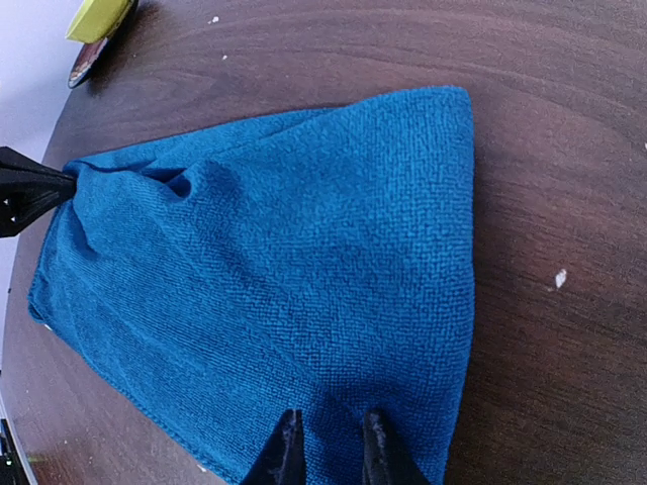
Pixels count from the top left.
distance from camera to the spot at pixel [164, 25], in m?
That's 0.247 m.
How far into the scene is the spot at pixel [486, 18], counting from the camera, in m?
It's 0.106 m away.
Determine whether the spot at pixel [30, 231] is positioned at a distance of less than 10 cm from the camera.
No.
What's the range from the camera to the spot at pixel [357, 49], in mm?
Roughly 131 mm.
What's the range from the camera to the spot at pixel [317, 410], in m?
It's roughly 0.100 m from the lens.
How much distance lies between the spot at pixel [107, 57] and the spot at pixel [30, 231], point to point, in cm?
About 24.3 cm apart.
